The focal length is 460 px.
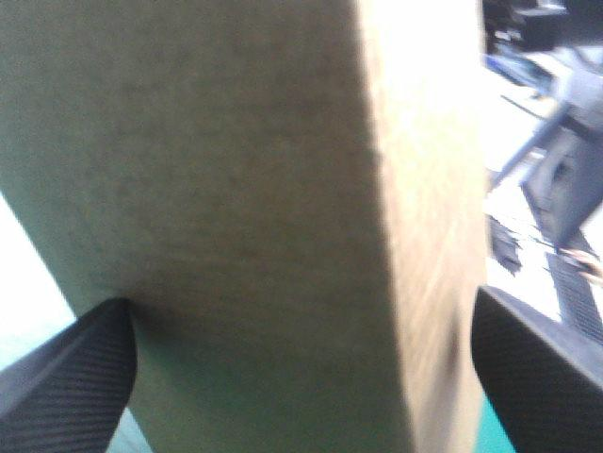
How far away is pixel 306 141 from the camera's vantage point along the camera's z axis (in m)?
0.073

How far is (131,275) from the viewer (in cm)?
11.4

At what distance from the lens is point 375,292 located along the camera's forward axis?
0.265ft

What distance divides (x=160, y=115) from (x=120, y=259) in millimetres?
45

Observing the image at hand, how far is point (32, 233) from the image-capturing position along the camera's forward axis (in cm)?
12.8

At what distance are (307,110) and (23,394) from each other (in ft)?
0.211

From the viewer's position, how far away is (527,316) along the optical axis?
0.097m

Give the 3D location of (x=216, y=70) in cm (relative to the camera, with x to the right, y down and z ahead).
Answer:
(-1.3, -2.1, 7.4)

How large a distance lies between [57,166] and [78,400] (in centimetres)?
5.1

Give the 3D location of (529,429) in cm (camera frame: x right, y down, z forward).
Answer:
(4.7, 4.6, 9.5)

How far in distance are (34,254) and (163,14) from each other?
0.414m

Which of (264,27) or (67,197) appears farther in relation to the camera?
(67,197)

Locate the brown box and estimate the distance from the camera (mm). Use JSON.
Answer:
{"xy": [236, 189], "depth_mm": 84}

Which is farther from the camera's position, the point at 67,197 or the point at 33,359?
the point at 67,197

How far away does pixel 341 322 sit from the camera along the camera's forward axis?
8.8 cm

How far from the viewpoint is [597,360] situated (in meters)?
0.080

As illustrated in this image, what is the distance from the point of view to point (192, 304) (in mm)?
108

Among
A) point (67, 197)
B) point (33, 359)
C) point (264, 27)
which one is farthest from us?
point (67, 197)
